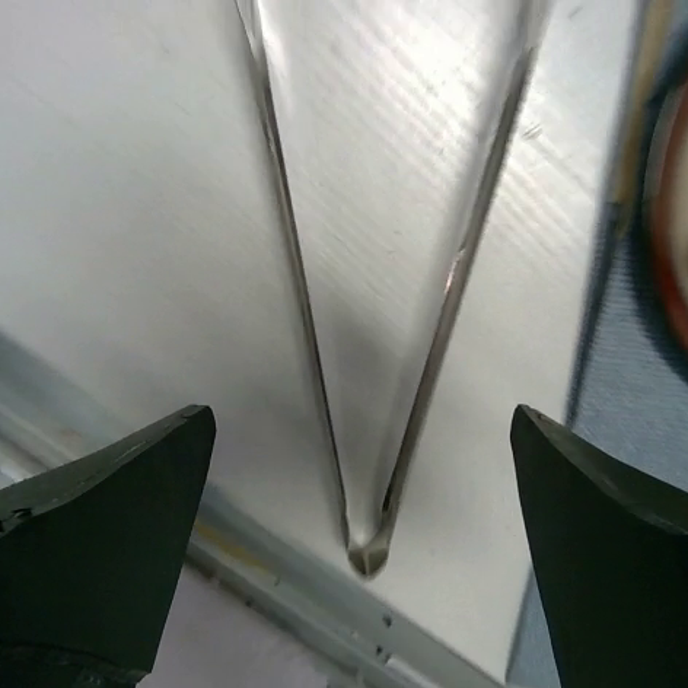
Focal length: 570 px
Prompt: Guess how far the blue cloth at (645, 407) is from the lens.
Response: 9.8 in.

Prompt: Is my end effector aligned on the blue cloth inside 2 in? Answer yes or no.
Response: No.

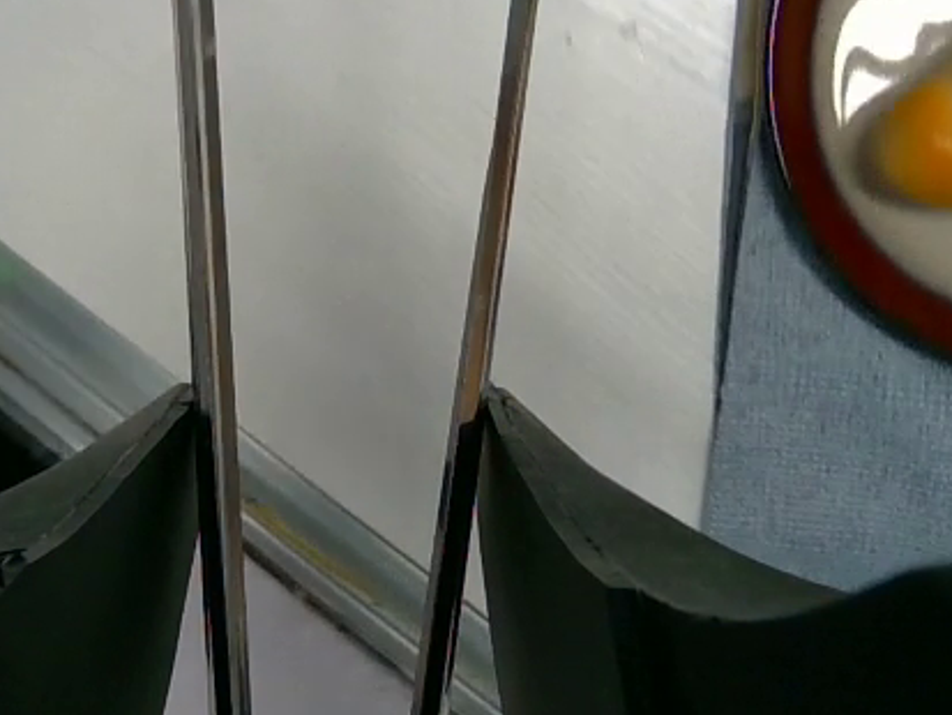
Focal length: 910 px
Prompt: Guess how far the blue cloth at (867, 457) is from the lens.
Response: 11.7 in.

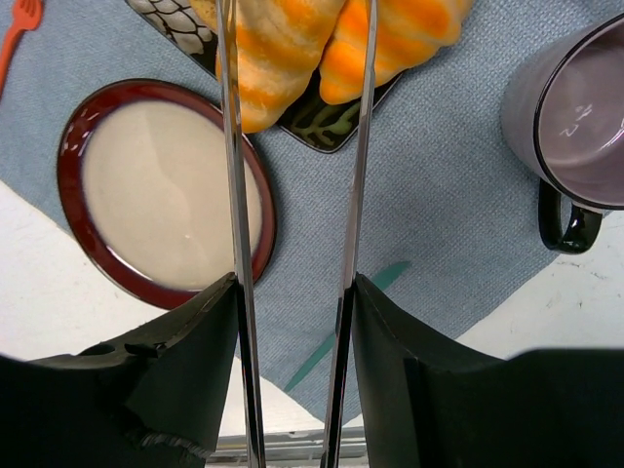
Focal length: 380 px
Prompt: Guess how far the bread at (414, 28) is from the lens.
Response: 7.7 in.

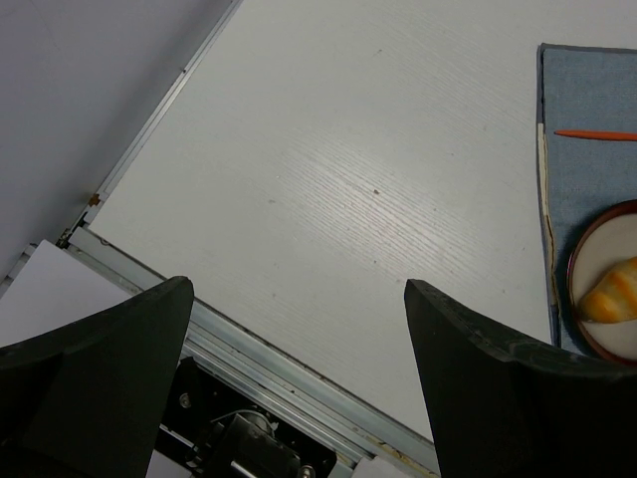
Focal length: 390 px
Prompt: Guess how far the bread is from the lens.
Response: 16.5 in.

